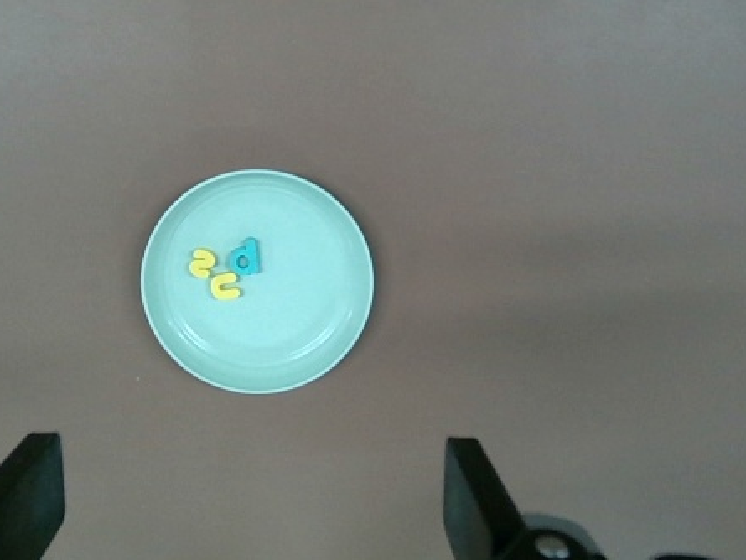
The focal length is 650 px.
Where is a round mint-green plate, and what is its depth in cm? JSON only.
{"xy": [295, 317], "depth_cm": 58.1}
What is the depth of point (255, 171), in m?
0.54
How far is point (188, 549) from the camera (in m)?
0.63
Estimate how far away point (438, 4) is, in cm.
54.0
